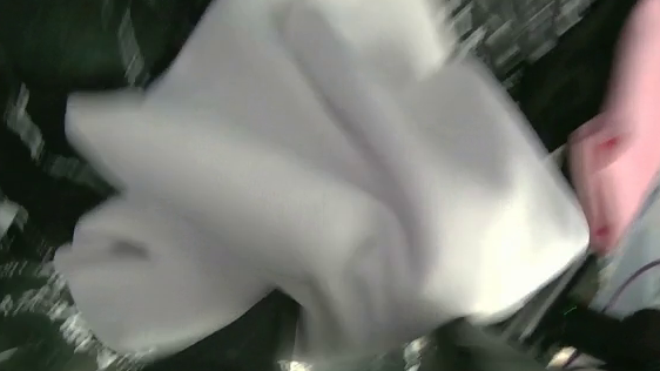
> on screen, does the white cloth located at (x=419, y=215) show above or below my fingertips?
above
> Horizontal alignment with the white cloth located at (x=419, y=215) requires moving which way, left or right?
right
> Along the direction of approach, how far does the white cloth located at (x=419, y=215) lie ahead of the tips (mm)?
6
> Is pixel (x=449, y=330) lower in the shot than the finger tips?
yes
